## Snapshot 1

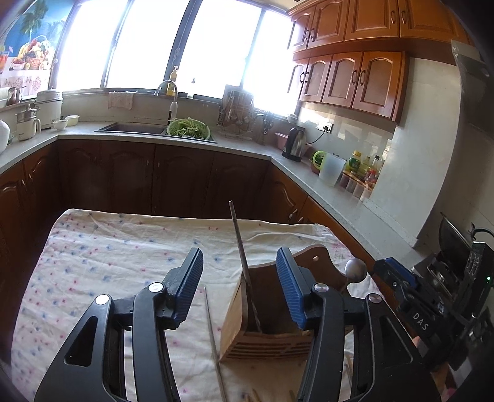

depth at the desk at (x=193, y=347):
20.8 centimeters
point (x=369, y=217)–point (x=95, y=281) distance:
95.2 centimeters
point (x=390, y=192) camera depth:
69.0 centimeters
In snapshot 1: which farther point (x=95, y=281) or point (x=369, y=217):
Point (x=369, y=217)
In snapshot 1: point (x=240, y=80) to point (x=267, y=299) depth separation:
133.8 centimeters
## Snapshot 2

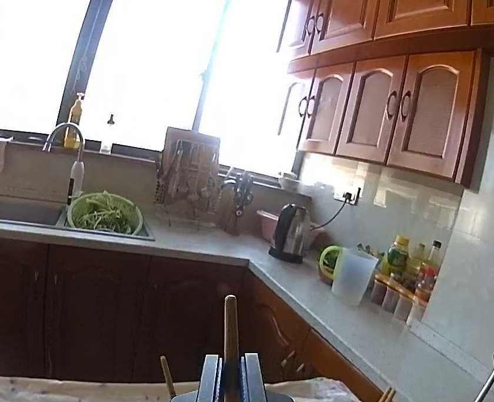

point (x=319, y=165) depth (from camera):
204.5 centimeters
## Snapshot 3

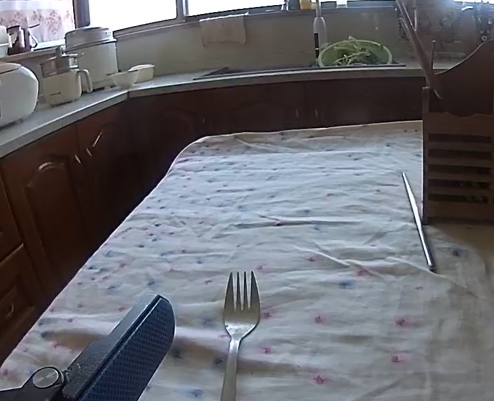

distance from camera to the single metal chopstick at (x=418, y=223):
36.9 centimeters
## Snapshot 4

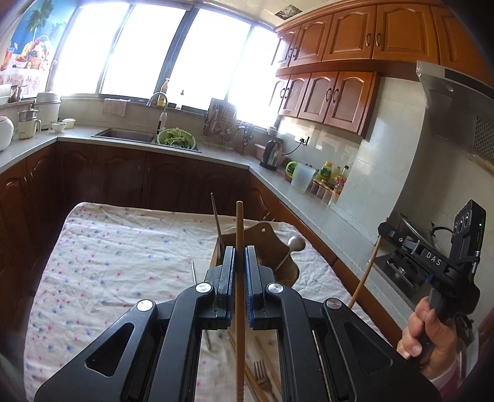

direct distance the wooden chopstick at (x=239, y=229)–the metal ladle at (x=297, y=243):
25.1 centimeters
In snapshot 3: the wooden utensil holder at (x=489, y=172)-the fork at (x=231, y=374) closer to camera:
The fork
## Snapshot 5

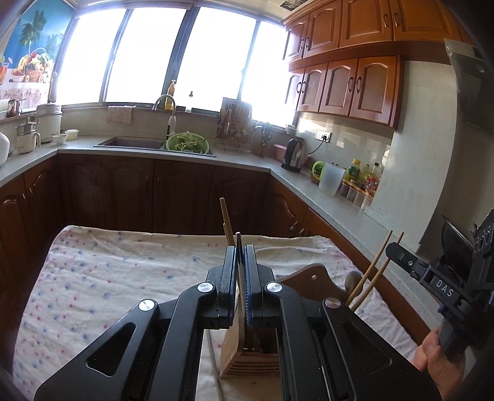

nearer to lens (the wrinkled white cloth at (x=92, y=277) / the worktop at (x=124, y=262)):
The wrinkled white cloth
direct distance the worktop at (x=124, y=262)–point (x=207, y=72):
173.9 centimeters
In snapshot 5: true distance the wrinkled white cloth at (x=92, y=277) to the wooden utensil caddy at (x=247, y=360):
31.2 centimeters
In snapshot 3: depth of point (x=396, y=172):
49.7 centimeters
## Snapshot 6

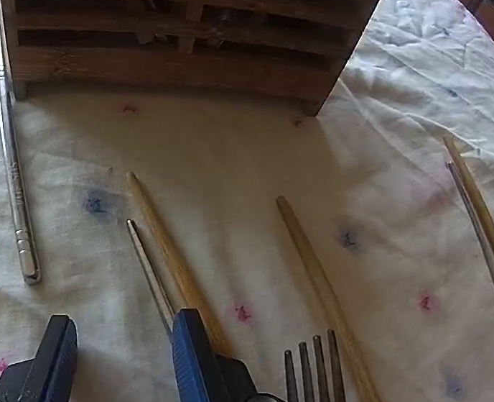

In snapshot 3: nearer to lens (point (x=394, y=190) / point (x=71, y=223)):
Point (x=394, y=190)
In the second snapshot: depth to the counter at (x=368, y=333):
87.6 centimeters
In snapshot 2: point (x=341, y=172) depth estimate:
185.3 centimeters
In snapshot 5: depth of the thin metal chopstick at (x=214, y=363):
20.0 centimeters
